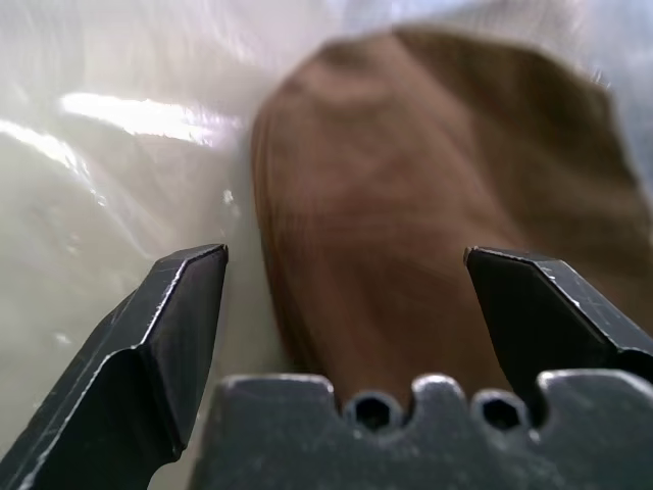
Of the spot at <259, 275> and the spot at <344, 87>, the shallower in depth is the spot at <259, 275>.
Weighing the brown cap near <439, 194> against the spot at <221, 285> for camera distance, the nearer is the spot at <221, 285>.
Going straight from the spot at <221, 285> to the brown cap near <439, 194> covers 8.0 cm.
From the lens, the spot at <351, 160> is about 13.2 cm away.
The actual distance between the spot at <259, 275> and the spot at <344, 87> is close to 7.2 cm.
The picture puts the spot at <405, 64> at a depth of 15.5 cm.
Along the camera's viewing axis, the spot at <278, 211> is 11.8 cm out.
